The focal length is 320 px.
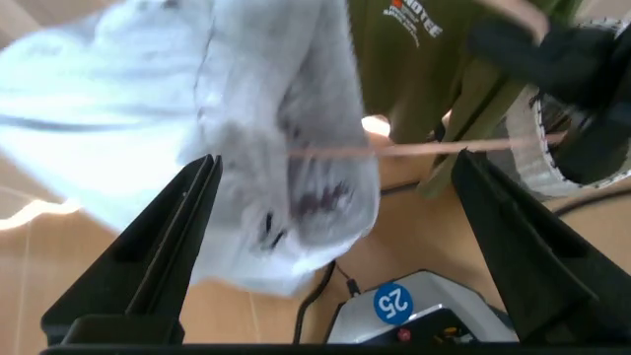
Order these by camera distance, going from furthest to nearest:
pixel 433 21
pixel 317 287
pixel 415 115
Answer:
pixel 317 287 > pixel 415 115 > pixel 433 21

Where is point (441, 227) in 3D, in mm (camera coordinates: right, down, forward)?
(469, 183, 1150)

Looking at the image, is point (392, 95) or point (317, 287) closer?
point (392, 95)

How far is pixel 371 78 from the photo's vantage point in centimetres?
71.8

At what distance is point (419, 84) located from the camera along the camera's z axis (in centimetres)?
62.0

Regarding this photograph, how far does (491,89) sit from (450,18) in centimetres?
12.3

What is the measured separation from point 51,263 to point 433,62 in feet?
4.82

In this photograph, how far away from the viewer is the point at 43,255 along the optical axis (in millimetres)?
1236

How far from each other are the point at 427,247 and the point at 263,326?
65.0 centimetres

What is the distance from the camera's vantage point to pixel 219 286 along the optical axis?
121.9cm

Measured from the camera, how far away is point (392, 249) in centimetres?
113.3

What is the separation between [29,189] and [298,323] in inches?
40.28

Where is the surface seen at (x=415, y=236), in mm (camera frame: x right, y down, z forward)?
(375, 214, 1144)

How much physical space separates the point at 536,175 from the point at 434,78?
41.2cm

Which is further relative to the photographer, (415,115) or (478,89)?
(415,115)

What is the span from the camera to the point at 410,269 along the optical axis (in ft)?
3.62

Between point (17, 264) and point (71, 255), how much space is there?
0.22 meters

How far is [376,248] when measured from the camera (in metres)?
1.14

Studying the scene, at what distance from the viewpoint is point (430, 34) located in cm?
51.8

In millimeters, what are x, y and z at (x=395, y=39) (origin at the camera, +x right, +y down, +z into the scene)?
(159, -252, 596)

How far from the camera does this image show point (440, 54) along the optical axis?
1.754ft

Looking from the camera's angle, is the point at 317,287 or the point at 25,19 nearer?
the point at 25,19

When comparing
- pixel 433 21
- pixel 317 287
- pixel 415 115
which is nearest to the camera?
pixel 433 21
